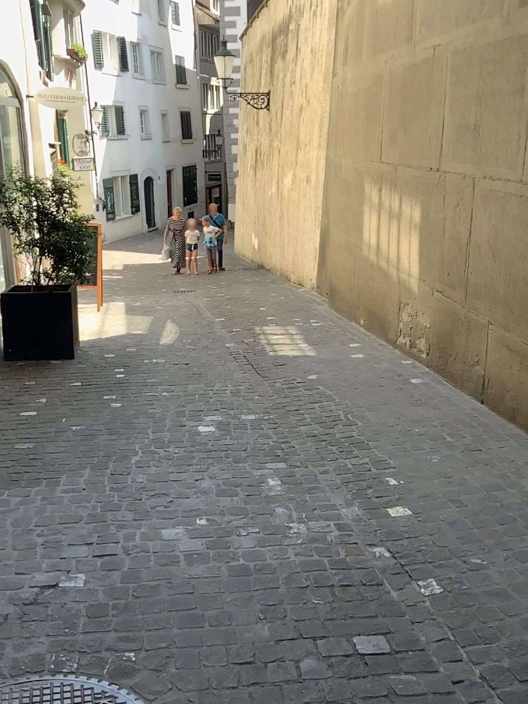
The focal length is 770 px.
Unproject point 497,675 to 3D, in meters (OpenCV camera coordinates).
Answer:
(0.72, 1.00, 2.43)

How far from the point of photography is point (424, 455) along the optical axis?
426 cm

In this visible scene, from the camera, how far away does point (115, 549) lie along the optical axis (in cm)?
319

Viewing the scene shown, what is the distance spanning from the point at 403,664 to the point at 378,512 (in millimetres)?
1107

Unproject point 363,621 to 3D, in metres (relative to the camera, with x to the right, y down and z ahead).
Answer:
(0.35, 0.94, 2.72)

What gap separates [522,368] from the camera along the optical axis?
4.47 meters

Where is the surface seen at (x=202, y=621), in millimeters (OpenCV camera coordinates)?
(-217, 935, 2706)

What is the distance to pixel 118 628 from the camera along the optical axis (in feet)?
8.72

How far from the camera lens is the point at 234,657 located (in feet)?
8.26

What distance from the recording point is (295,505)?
365cm

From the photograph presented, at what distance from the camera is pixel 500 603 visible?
110 inches

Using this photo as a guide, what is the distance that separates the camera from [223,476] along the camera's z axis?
157 inches

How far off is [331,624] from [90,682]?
0.83 m

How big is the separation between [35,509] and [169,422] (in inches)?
54.2

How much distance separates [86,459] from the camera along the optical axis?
13.8ft
